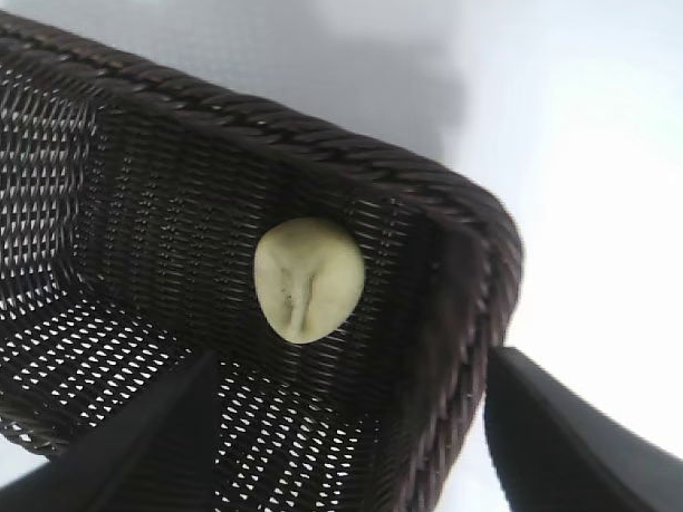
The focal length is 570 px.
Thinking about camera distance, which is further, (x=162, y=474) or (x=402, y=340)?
(x=402, y=340)

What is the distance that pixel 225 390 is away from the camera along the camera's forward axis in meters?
0.32

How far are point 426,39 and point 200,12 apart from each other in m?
0.13

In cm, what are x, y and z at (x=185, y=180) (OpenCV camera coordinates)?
(-9.0, -4.4, 32.9)

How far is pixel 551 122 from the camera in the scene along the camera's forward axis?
10.95 inches

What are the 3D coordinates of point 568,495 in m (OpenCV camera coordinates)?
(0.032, 0.034, 0.083)

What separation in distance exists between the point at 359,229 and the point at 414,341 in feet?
0.22

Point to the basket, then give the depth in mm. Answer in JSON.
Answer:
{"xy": [471, 292], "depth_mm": 189}

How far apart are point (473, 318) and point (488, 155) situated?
12.6cm

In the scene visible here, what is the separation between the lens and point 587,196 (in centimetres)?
27.7

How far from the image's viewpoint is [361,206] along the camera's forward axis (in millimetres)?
303

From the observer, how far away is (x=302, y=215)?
31.2cm

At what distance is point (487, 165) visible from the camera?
288 millimetres

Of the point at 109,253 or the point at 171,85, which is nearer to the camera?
the point at 171,85

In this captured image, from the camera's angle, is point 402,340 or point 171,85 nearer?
point 171,85

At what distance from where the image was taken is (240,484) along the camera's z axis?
27.2 centimetres

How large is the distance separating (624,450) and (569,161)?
0.22 metres

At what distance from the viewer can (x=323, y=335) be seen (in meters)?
0.30
